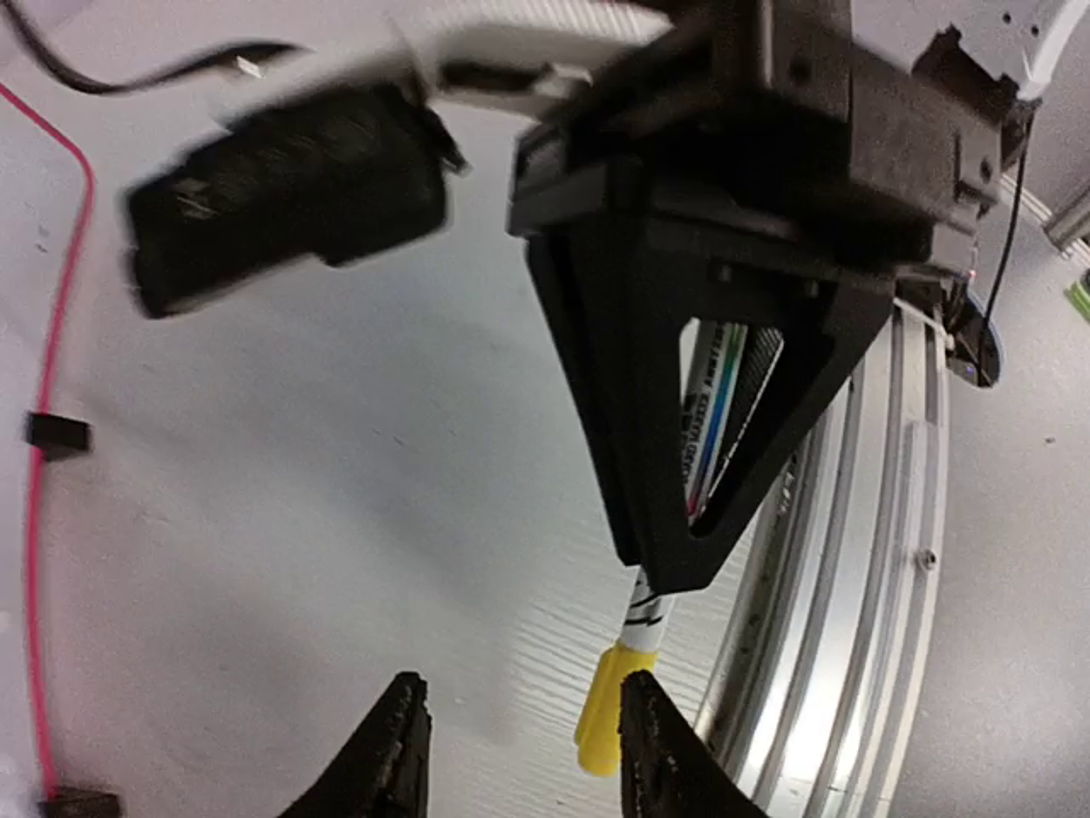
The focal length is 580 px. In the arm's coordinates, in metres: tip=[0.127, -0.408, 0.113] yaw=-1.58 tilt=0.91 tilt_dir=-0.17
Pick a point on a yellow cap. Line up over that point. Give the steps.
Yellow cap: pixel (600, 723)
Where the gripper would land: (469, 675)
Error right in the picture ≈ 0.027 m
Error up in the picture ≈ -0.012 m
Picture right, in the arm's axes = (cos(yaw), sin(yaw)) = (cos(-1.58), sin(-1.58)) = (-0.009, -1.000)
Picture up, in the arm's axes = (-sin(yaw), cos(yaw)) = (1.000, -0.009)
Move = error right * picture right + error up * picture up = 0.027 * (-0.009, -1.000) + (-0.012) * (1.000, -0.009) = (-0.012, -0.027) m
Target = tip + move = (0.127, -0.408) + (-0.012, -0.027) = (0.115, -0.435) m
Distance to move = sqrt((-0.012)^2 + (-0.027)^2) = 0.030 m
Already lined up (within 0.02 m)? 0.030 >= 0.02, so no
